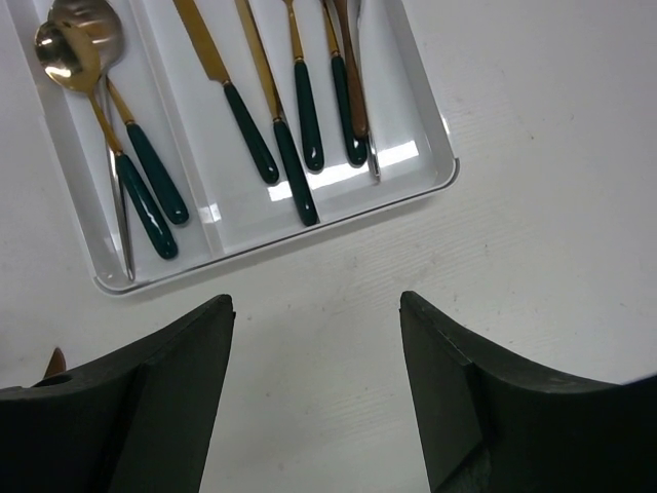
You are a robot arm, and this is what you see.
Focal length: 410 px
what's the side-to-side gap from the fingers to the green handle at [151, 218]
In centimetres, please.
left: 12.7
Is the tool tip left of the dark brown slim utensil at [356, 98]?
Yes.
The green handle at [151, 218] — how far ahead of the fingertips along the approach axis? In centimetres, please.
13.0
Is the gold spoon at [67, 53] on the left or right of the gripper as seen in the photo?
left
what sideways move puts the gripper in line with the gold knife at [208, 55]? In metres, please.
left: 0.086
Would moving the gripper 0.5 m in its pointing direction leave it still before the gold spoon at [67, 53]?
No.
